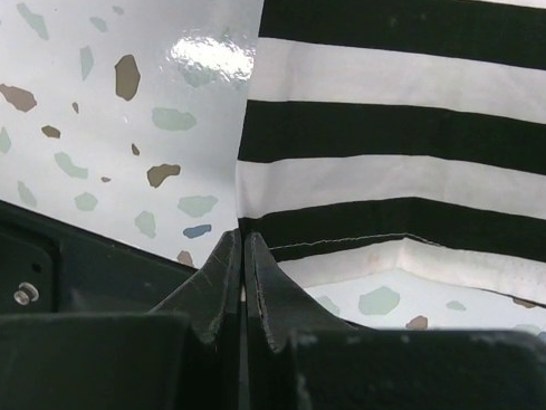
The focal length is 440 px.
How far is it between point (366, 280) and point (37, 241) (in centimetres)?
17.8

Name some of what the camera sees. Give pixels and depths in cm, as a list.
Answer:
- striped cloth [418, 129]: 17.9 cm

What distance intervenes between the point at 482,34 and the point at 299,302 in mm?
129

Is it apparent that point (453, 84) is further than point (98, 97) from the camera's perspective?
No

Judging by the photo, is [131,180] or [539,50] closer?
[539,50]

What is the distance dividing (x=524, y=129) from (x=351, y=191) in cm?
7.0

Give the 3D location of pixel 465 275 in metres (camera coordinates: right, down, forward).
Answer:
(0.086, 0.032, 0.204)

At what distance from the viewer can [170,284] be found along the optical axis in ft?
0.779

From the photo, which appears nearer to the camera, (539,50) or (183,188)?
(539,50)

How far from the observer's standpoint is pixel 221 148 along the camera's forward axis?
0.648ft

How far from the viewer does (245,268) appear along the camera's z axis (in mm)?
110

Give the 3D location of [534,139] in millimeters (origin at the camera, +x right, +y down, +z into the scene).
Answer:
(101, -26, 173)

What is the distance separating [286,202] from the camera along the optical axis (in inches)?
7.68

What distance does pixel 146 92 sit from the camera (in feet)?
0.630

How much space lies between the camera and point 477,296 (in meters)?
0.208

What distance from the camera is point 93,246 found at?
237mm

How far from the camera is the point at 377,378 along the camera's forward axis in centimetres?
3.2
